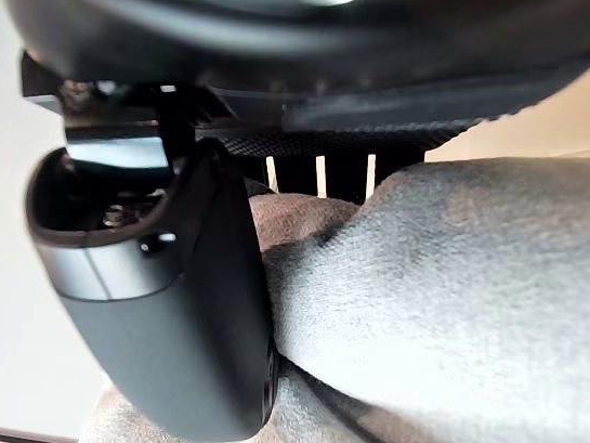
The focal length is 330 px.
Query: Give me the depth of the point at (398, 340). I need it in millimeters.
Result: 62 mm.
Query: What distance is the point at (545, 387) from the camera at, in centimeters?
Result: 5.1 cm.
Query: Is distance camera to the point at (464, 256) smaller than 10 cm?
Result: Yes.
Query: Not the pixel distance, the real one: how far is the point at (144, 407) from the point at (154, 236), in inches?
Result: 1.6 in.
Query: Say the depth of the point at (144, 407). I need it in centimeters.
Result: 6.6 cm.
